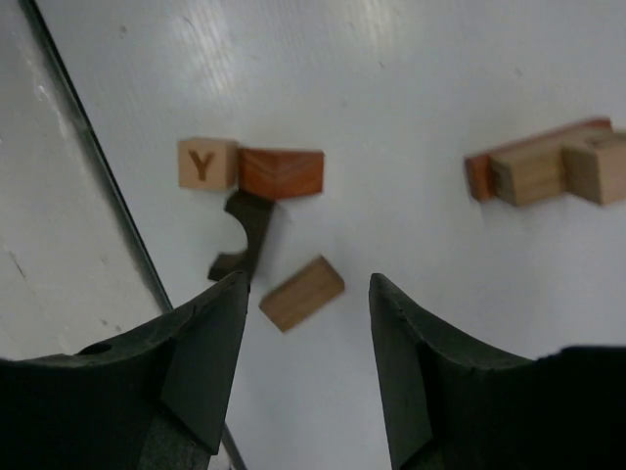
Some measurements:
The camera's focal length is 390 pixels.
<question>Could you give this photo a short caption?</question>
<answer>A gripper hovers over wooden blocks scattered on a pale surface.</answer>
<question>Depth reading at the point at x=134, y=88?</question>
<answer>25.1 cm</answer>
<question>Estimate the true distance between the tan bar at x=301, y=292 and the point at x=134, y=88.</question>
<answer>17.8 cm</answer>
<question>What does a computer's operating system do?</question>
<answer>It manages the computer's hardware and lets other programs run on it.</answer>
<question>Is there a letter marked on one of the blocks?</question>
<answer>Yes, one of the blocks has a letter Y on it.</answer>
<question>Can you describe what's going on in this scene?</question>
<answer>Two dark gripper fingers reach in from the bottom of the view over a pale, smooth surface. Wooden blocks in tan, reddish-brown and dark colours lie in two groups, one left of centre and one on the right. A dark line runs diagonally down the left side.</answer>
<question>Range to the tan bar at x=301, y=292?</question>
<answer>27.9 cm</answer>
<question>Quick one: depth of the point at x=543, y=169?</question>
<answer>21.9 cm</answer>
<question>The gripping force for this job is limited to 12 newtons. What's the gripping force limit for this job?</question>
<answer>The gripping force is limited to 12 newtons.</answer>
